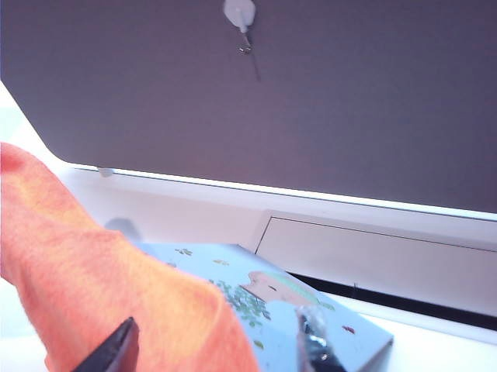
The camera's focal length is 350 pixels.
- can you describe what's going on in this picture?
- an orange cloth is in the lower left, in front of a light blue flat item with a printed design on a white surface. behind them is a white panel or ledge, with a big dark panel above that has a small hook stuck on it. dark, blurry gripper tips poke in at the bottom edge.
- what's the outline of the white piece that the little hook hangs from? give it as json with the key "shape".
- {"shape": "hexagon"}
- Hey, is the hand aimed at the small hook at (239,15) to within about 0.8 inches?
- no
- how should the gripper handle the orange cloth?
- pinch a fold of it gently and lift slowly so it doesn't snag or drag other things along.
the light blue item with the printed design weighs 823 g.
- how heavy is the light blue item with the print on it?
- it weighs 823 g.
